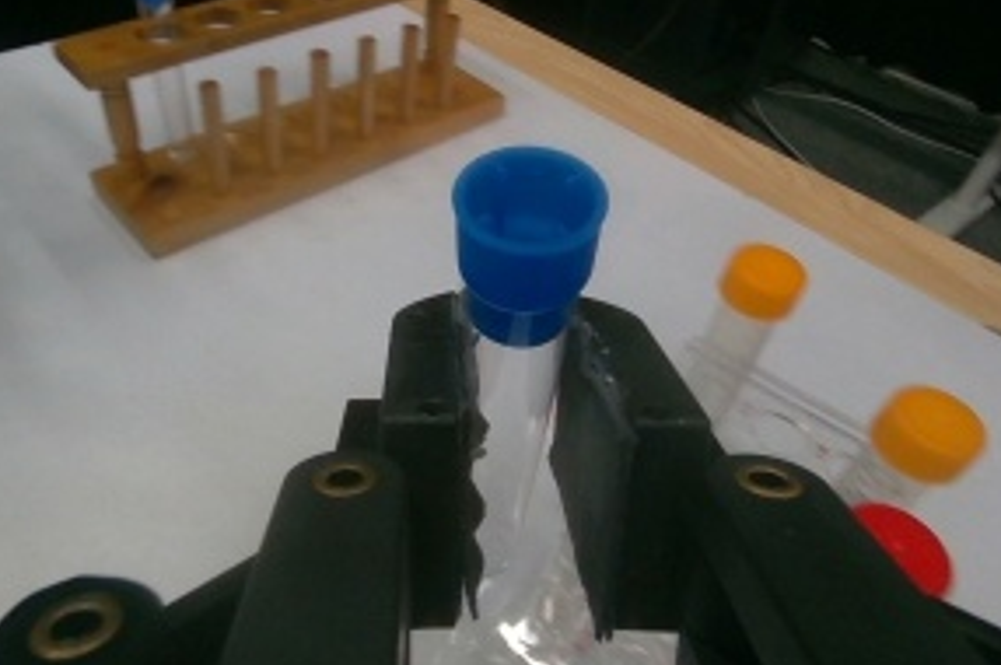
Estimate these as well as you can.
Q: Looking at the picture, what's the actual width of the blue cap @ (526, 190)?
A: Around 12 mm
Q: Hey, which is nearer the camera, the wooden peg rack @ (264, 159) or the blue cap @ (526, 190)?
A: The blue cap
